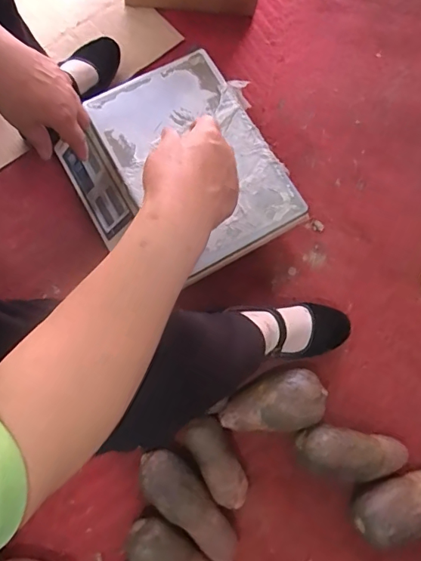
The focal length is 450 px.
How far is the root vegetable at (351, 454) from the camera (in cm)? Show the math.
Edge pixels: (294, 443), (406, 463)
True size ≈ 16.8 cm
Apparent size = √((406 - 294)² + (463 - 443)²) = 114 px
Depth = focal length · true size / apparent size = 450 · 16.8 / 114 = 66.3 cm
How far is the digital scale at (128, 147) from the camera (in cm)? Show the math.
Edge pixels: (125, 82), (229, 264)
True size ≈ 34.8 cm
Apparent size = √((229 - 125)² + (264 - 82)²) = 210 px
Depth = focal length · true size / apparent size = 450 · 34.8 / 210 = 74.6 cm
